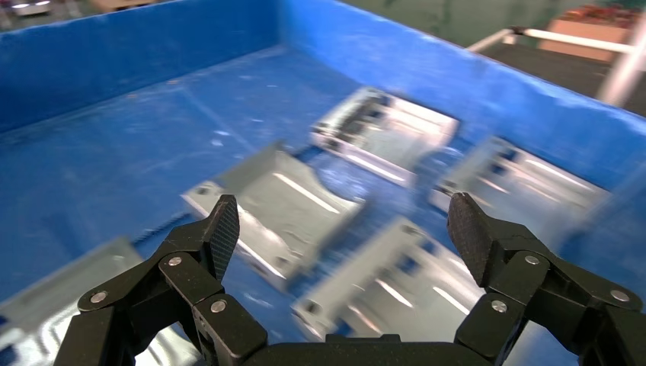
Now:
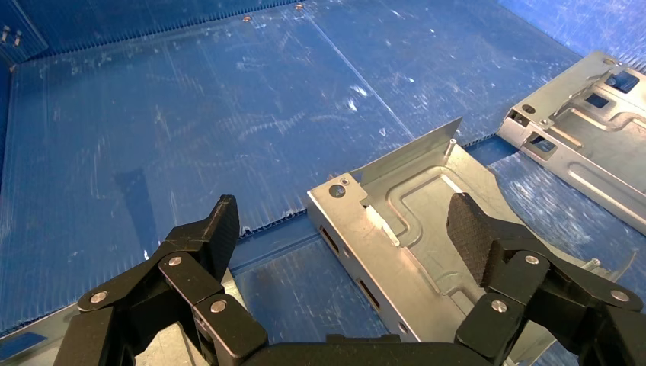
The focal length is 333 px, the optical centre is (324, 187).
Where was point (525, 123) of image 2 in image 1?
[324, 134]
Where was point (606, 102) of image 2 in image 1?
[382, 114]
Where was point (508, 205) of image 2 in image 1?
[320, 183]
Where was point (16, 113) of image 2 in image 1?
out of view
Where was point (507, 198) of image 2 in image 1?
[320, 179]
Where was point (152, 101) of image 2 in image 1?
[61, 165]
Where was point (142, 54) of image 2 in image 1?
[46, 133]
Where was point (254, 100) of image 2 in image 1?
[145, 151]
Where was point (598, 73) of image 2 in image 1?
[367, 98]
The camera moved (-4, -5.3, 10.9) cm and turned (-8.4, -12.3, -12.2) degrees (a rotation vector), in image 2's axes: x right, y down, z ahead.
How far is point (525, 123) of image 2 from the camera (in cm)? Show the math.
Same point in image 1: (324, 134)
Lens distortion: small
Without the rotation = (324, 134) rotated by (8.4, 12.3, 12.2) degrees = (415, 90)
Shift in x = 415 - 525 = -110 px
Pixels from centre = 415 - 324 = 91 px
Depth = (focal length · move right - pixels from centre · move ahead) / shift = (333 · (-4) - 91 · 10.9) / (-110) = (-1332 - 991.9) / (-110) = -2323.9 / (-110) = 21.1 cm
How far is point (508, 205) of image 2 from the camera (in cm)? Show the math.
Same point in image 1: (320, 183)
Lens distortion: small
Without the rotation = (320, 183) rotated by (8.4, 12.3, 12.2) degrees = (399, 140)
Shift in x = 399 - 508 = -109 px
Pixels from centre = 399 - 324 = 75 px
Depth = (focal length · move right - pixels from centre · move ahead) / shift = (333 · (-4) - 75 · 10.9) / (-109) = (-1332 - 817.5) / (-109) = -2149.5 / (-109) = 19.7 cm
